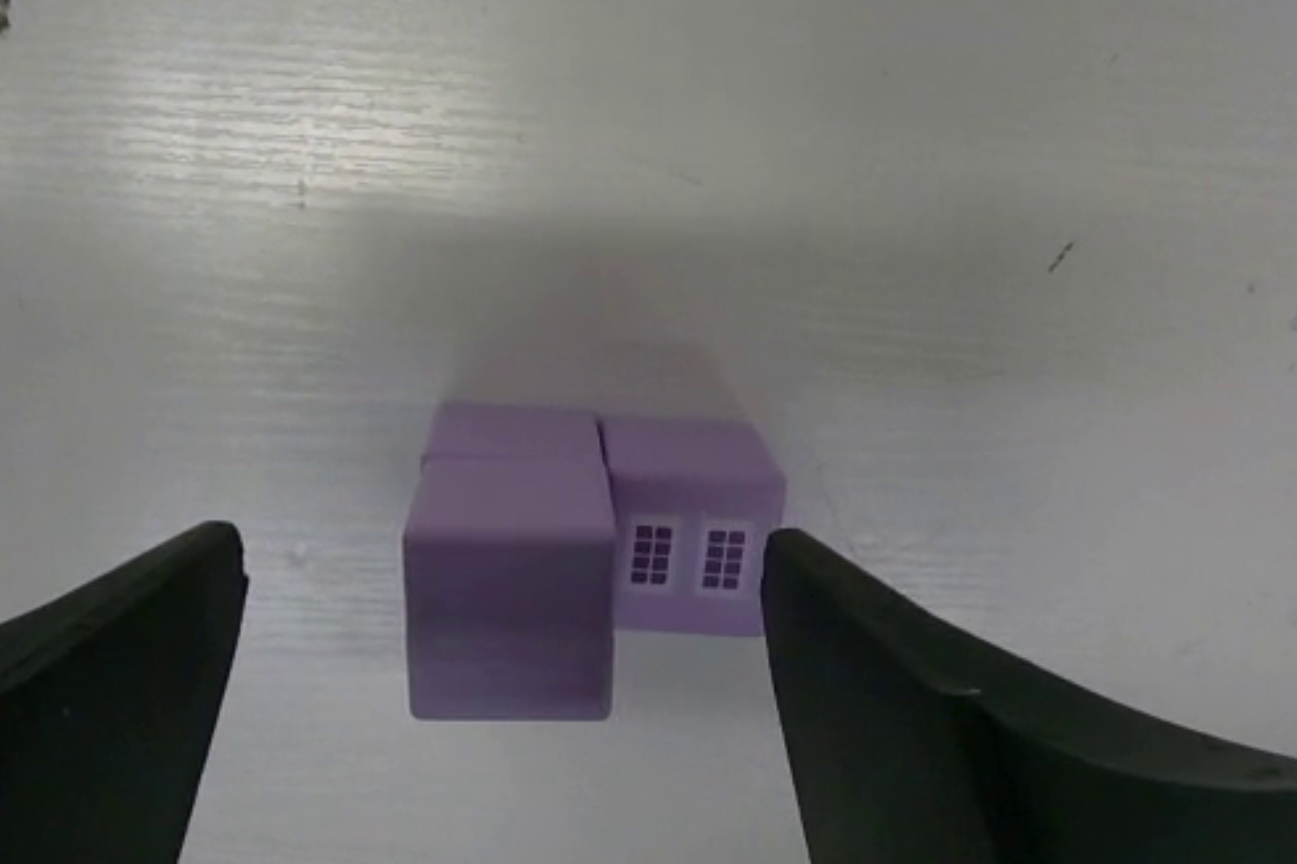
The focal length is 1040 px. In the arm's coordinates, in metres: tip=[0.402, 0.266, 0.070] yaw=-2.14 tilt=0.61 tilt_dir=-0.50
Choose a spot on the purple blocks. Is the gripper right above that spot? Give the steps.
Purple blocks: pixel (693, 545)
Spot straight below the gripper: (497, 551)
Offset right in the image ≈ 0.031 m
Offset up in the image ≈ -0.008 m
Image right, in the arm's axes = (cos(yaw), sin(yaw)) = (cos(-2.14), sin(-2.14)) = (-0.539, -0.842)
Image up, in the arm's axes = (-sin(yaw), cos(yaw)) = (0.842, -0.539)
Move = offset right × image right + offset up × image up = 0.031 × (-0.539, -0.842) + (-0.008) × (0.842, -0.539) = (-0.023, -0.022) m
New position = tip + move = (0.402, 0.266) + (-0.023, -0.022) = (0.379, 0.244) m
Length of the move = √((-0.023)² + (-0.022)²) = 0.032 m
Lined up (within 0.02 m)? 0.032 ≥ 0.02, so no
